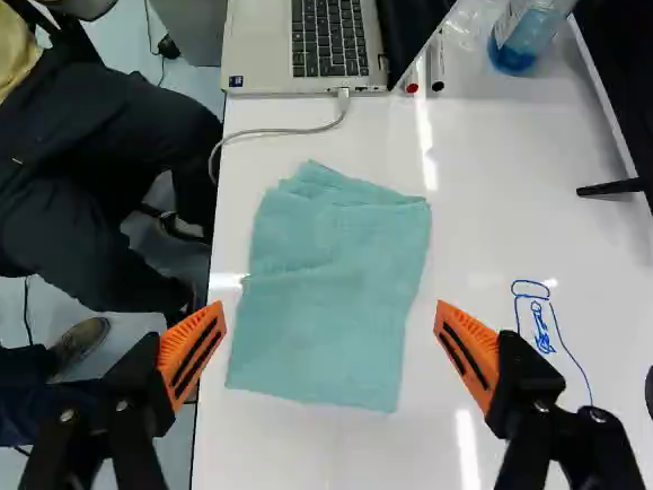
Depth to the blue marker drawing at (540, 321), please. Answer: 0.290 m
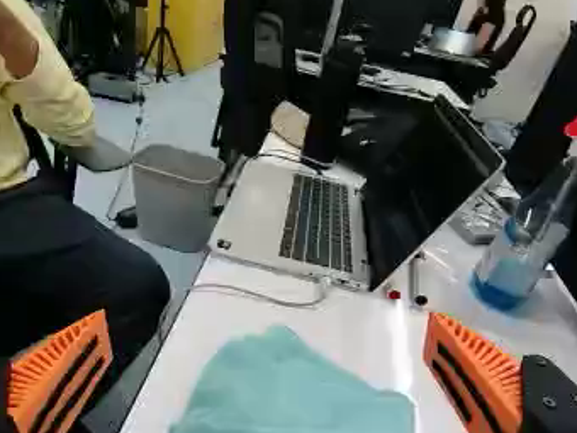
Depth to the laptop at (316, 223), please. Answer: 0.643 m
